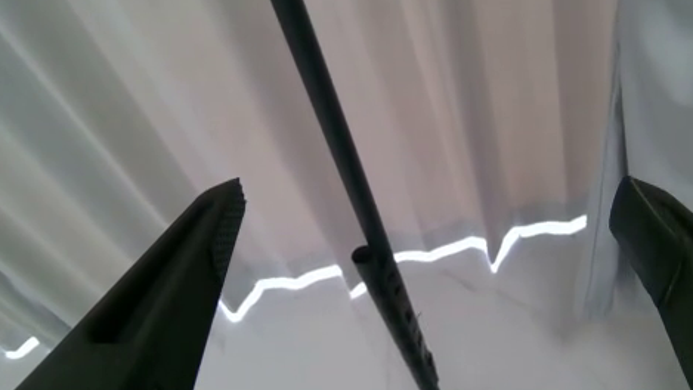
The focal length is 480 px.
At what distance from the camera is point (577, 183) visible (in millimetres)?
1256

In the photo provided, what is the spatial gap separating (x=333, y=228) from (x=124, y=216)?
0.55 metres

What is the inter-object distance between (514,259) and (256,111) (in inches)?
30.32

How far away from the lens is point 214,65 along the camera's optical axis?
1.06 meters

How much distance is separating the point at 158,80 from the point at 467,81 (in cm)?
68.8

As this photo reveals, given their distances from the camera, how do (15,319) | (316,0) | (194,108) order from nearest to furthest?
1. (316,0)
2. (194,108)
3. (15,319)

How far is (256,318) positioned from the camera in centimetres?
142.6

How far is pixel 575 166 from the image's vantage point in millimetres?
1217

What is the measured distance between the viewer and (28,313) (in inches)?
58.67

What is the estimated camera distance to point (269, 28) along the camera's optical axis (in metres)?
1.01

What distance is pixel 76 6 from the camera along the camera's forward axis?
100.5cm

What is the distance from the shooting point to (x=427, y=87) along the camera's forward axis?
3.596 ft

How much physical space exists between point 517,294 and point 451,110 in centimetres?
51.1

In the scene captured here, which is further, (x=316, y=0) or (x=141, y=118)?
(x=141, y=118)

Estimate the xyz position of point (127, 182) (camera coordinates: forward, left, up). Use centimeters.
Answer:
(125.3, 54.4, 3.0)

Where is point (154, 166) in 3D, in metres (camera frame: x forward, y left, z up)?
(1.255, 0.480, 0.071)

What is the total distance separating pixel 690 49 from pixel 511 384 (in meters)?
0.86

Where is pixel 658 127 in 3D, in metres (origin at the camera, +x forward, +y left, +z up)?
(0.462, -0.320, 0.069)

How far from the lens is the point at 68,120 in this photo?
114.8 centimetres

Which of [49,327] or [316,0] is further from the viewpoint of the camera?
[49,327]

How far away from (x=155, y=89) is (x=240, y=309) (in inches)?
27.07

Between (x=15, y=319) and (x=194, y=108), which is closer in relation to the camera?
(x=194, y=108)

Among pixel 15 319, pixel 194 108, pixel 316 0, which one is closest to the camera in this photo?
pixel 316 0
